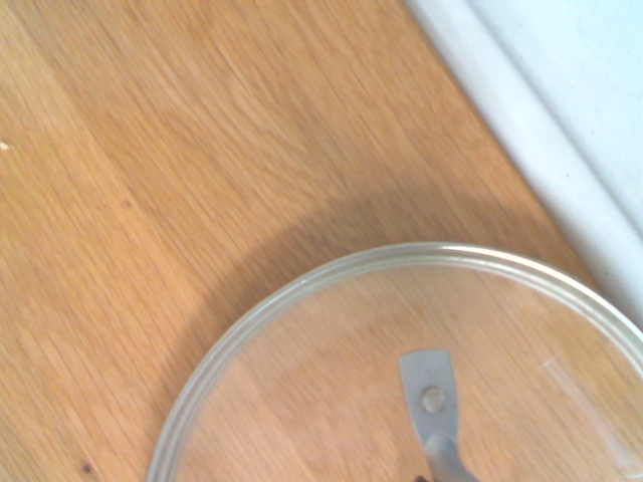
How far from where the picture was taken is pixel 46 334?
0.589ft

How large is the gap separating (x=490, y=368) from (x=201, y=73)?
126 millimetres

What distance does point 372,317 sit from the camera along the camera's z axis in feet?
0.605

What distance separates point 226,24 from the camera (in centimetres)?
19.0

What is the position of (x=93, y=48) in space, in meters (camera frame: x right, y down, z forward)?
(-0.070, -0.057, 0.187)

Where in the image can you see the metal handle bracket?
(431, 392)

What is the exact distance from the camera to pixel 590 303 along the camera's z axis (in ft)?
0.609

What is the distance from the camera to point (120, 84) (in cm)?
18.6

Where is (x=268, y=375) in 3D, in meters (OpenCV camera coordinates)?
(-0.016, 0.042, 0.181)

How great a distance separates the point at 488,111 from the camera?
0.194m

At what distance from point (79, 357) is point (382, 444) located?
0.093 metres

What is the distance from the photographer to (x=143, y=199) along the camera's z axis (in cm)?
18.4

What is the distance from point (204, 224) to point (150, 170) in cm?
2.3

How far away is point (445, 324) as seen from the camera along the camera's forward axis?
0.610ft

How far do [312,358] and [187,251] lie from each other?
5.0 cm
